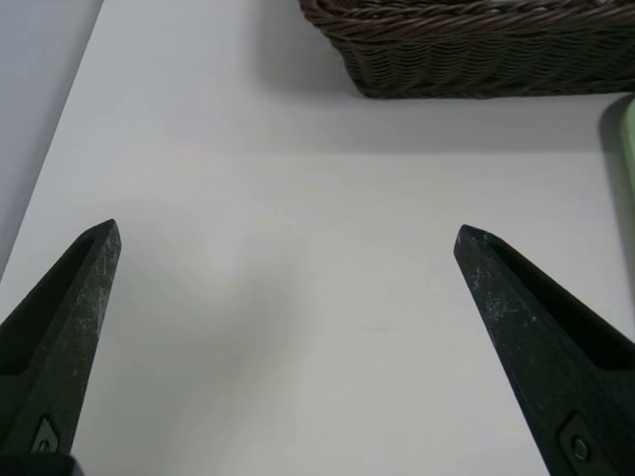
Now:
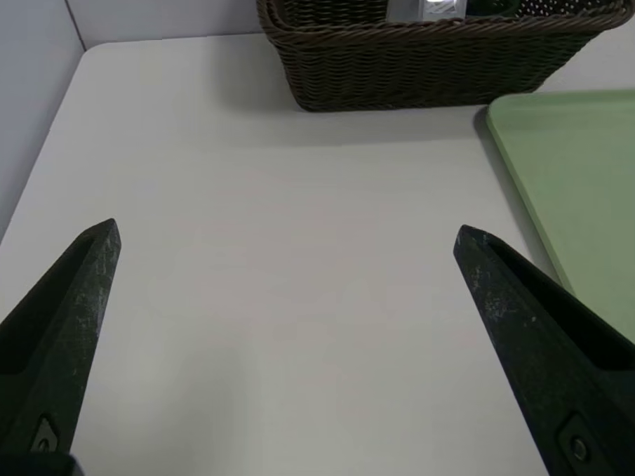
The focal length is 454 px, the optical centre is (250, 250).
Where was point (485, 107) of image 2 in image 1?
[625, 99]
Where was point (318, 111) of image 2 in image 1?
[383, 99]
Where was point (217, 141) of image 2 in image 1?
[252, 138]
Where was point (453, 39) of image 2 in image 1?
[586, 27]
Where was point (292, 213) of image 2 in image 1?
[330, 251]
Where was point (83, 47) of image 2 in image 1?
out of view
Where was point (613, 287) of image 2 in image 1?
out of view
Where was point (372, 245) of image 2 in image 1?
[424, 308]
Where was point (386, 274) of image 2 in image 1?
[436, 354]
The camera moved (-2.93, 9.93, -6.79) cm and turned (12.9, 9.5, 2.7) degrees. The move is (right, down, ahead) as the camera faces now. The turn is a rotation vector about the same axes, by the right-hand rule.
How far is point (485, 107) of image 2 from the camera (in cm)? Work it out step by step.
Same point in image 1: (625, 99)
Lens distortion: small
Corrected for the turn = (625, 99) rotated by (-12.9, -9.5, -2.7) degrees = (495, 203)
Parallax in y = 203 - 107 = 96 px
Pixels from centre = 203 - 250 = -47 px
Depth = (focal length * move down - pixels from centre * move ahead) / parallax = (454 * 9.93 - (-47) * (-6.79)) / 96 = (4508.22 - 319.13) / 96 = 4189.09 / 96 = 43.6 cm
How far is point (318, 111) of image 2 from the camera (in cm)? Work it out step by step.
Same point in image 1: (383, 99)
Lens distortion: small
Corrected for the turn = (383, 99) rotated by (-12.9, -9.5, -2.7) degrees = (296, 206)
Parallax in y = 206 - 111 = 95 px
Pixels from centre = 206 - 250 = -44 px
Depth = (focal length * move down - pixels from centre * move ahead) / parallax = (454 * 9.93 - (-44) * (-6.79)) / 95 = (4508.22 - 298.76) / 95 = 4209.46 / 95 = 44.3 cm
